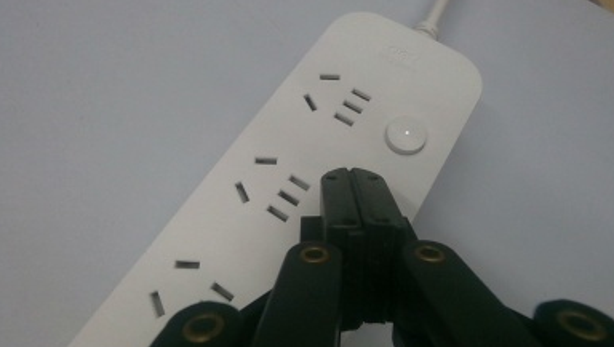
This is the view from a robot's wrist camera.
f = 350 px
In this image, the depth of the point at (x=594, y=261) is roughly 14.0 centimeters.
The depth of the point at (x=374, y=69) is 13.6 centimeters.
Looking through the camera, the point at (x=120, y=21) is about 18.6 centimeters away.
